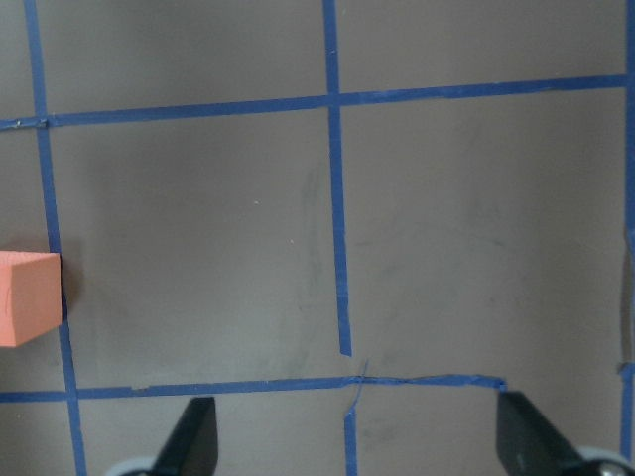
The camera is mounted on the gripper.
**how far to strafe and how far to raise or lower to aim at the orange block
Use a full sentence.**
For a straight-on approach to the orange block, shift the end effector 23.9 cm left and 0.9 cm up.

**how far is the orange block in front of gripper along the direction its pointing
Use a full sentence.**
Only counting the approach direction, the orange block is forward of the fingertip plane by 19.6 cm.

